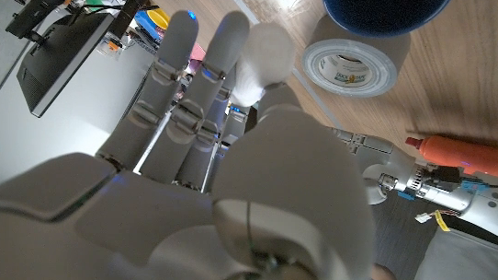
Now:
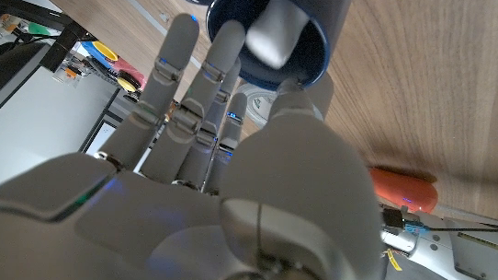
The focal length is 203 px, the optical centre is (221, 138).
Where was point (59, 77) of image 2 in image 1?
[103, 50]
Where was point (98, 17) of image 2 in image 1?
out of view
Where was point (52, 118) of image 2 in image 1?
[97, 89]
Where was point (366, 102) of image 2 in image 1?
[445, 60]
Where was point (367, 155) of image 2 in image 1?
[431, 121]
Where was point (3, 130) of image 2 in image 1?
[58, 99]
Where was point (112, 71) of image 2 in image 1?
[159, 41]
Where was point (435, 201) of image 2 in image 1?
out of view
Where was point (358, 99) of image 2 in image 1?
[436, 57]
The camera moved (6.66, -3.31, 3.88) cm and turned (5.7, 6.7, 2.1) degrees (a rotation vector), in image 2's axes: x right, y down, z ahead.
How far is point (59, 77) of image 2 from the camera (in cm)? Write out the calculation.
Match in image 1: (103, 50)
Lens distortion: small, but non-square pixels can throw off triangulation
Depth ~ 173.0 cm
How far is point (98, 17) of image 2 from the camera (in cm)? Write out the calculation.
Match in image 1: out of view, so can't triangulate
Depth ~ 41.5 cm
